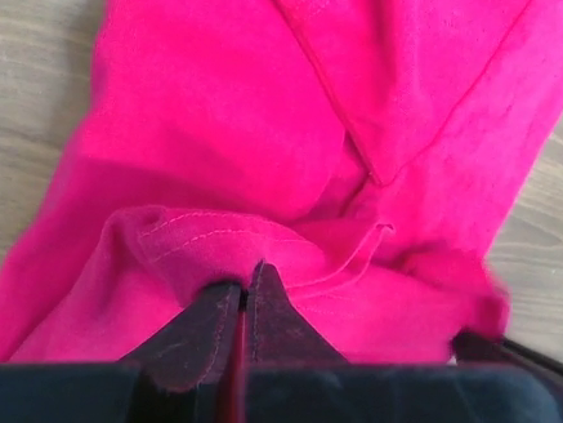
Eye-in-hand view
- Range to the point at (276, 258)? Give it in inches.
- Along the camera's viewing axis, the point at (276, 258) is 6.0 in out.
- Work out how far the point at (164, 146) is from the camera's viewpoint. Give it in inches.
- The point at (164, 146) appears at a camera distance of 6.7 in.
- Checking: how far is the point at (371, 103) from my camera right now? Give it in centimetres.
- From the viewpoint of this photo, the point at (371, 103) is 19.3 cm away.
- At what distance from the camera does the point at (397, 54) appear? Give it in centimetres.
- From the viewpoint of this photo, the point at (397, 54) is 18.3 cm away.
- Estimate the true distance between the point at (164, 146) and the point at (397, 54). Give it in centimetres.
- The Euclidean distance from the point at (164, 146) to the point at (397, 54) measures 8.9 cm.
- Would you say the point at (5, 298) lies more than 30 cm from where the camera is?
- nope
